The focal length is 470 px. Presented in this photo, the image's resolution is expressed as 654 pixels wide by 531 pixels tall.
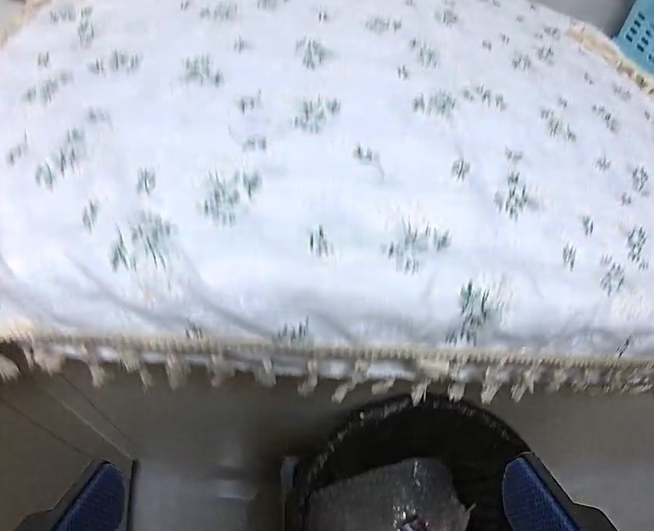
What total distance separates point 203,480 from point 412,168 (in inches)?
33.59

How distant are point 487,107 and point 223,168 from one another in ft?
0.780

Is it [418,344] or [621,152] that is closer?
[418,344]

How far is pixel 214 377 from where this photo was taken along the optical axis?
33.3 cm

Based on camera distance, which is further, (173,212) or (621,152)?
(621,152)

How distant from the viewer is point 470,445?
19.07 inches

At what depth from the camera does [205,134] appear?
1.008 feet

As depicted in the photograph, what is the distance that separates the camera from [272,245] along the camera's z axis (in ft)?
0.868

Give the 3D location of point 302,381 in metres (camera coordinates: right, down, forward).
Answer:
(-0.018, 0.085, 0.339)

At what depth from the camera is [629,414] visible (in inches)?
22.28

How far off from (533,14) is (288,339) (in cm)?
59.8

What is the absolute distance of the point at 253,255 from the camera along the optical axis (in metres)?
0.259

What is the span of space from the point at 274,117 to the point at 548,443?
26.61 inches

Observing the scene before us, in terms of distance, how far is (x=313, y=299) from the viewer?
0.842 ft

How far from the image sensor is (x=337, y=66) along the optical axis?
1.237 feet

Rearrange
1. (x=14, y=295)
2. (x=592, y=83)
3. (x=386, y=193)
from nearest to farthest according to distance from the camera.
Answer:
(x=14, y=295), (x=386, y=193), (x=592, y=83)

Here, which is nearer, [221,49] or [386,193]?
[386,193]

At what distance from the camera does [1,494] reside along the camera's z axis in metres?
0.331

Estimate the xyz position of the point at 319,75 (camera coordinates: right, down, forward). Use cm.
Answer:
(-0.5, -15.6, 36.5)

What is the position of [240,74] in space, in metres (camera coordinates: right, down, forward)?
(-0.066, -0.153, 0.351)

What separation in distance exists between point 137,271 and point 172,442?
53.5cm

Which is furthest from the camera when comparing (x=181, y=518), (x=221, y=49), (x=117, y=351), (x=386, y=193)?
(x=181, y=518)

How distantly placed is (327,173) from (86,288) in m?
0.164
